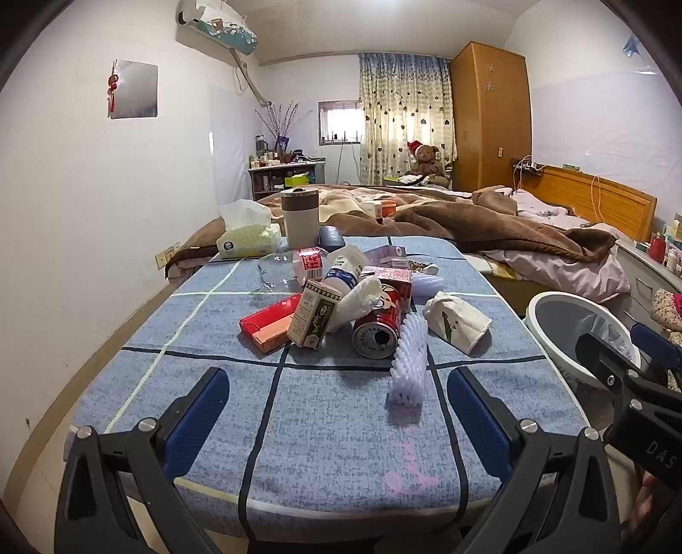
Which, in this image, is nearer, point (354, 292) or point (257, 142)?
point (354, 292)

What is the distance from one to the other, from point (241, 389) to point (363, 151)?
9.114ft

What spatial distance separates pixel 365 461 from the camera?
0.553 ft

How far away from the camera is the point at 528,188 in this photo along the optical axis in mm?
1559

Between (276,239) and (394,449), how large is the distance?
498mm

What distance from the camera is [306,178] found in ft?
7.747

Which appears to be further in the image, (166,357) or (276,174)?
(276,174)

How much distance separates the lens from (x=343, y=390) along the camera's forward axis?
23.6cm

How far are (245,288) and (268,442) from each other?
289 millimetres

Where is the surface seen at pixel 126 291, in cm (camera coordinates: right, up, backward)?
(-111.8, 1.8, -106.3)

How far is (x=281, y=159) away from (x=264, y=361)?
269.1 centimetres

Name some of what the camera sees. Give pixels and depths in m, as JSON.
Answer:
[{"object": "red can", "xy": [377, 326], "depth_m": 0.258}, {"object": "dark case", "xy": [331, 238], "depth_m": 0.571}, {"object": "crumpled white wrapper", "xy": [456, 322], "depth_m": 0.287}, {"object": "white bottle", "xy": [343, 273], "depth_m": 0.360}, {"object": "green-white carton", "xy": [313, 318], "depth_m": 0.275}, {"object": "tissue box", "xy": [247, 239], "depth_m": 0.538}]

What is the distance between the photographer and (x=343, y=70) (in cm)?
206.4

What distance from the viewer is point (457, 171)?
2305mm

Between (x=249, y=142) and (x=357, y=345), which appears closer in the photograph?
(x=357, y=345)

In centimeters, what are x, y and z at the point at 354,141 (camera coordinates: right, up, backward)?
(17.7, 165.2, -249.5)

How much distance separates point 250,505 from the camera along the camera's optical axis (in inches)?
5.24

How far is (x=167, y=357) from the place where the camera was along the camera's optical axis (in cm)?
27.1
